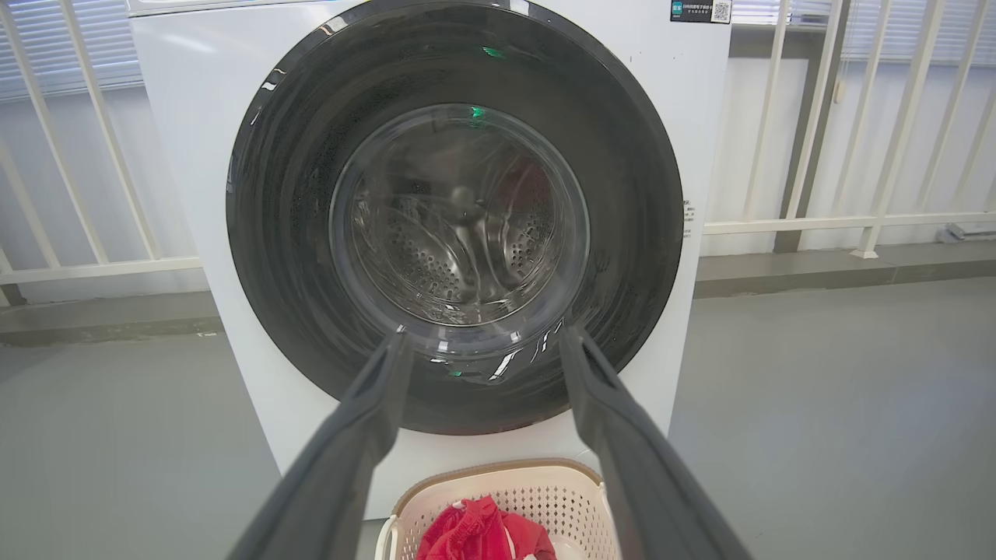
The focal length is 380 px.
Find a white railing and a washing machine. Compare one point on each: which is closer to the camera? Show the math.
White railing: at (177, 263), depth ≈ 122.1 cm
Washing machine: at (437, 154), depth ≈ 40.5 cm
Compare the depths: 40.5 < 122.1
Closer: washing machine
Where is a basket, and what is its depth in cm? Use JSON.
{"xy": [545, 488], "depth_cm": 53.3}
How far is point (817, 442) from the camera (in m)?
0.693
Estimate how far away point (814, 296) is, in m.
1.266
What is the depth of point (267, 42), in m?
0.340
